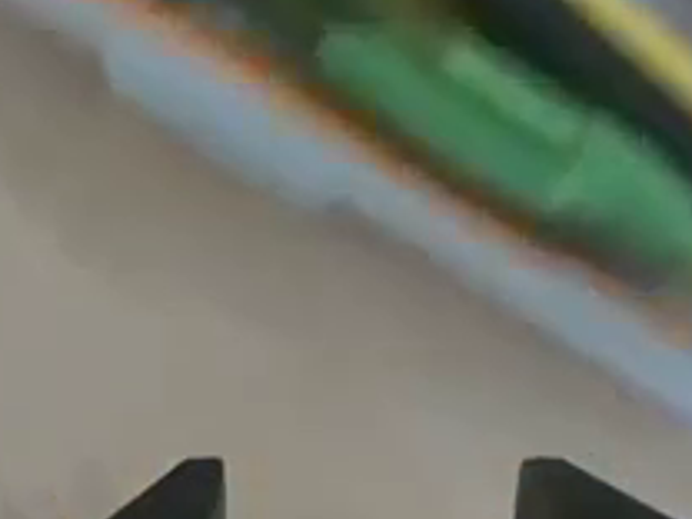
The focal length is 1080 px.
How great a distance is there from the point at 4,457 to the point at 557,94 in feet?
0.272

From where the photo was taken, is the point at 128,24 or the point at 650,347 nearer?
the point at 128,24

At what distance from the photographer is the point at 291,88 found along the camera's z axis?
14.3cm

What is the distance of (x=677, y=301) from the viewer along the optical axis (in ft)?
0.524

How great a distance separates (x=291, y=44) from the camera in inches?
5.54

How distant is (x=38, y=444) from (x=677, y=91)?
93 mm

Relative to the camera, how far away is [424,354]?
14.9cm

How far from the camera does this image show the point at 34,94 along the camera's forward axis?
0.134m

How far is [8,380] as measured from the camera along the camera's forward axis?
0.436 ft

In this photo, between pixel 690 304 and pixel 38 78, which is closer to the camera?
pixel 38 78

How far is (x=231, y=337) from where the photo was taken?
14.1cm

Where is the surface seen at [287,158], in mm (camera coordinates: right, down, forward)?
(-8, -13, 143)

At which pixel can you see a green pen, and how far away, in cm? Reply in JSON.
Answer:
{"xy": [540, 134], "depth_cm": 13.6}

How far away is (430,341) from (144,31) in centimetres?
5.6

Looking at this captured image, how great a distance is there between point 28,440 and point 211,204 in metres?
0.038

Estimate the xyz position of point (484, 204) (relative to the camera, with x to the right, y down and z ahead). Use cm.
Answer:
(1.9, -0.7, 15.0)

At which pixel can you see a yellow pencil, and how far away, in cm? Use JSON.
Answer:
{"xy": [667, 78], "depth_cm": 14.2}

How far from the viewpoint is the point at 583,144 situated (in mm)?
137
